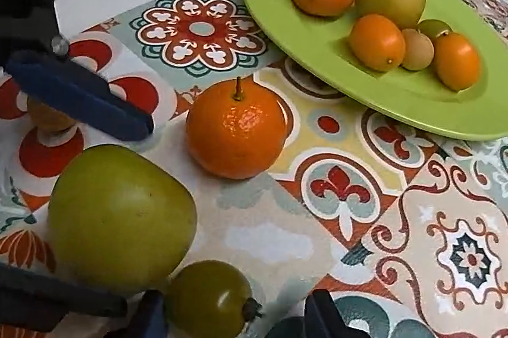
Seen from the camera, does reaching the big green fruit at [123, 223] from its right put the hand between the orange at [235, 127] and the big green fruit at [123, 223]?

Yes

Viewed from the camera, which direction does the big green fruit at [123, 223] move if it trades places with the orange at [235, 127]: right or left?

Right

Suppose the green plate at [486, 111] gets bumped rightward in the photo. Does that move it toward the centre?

No

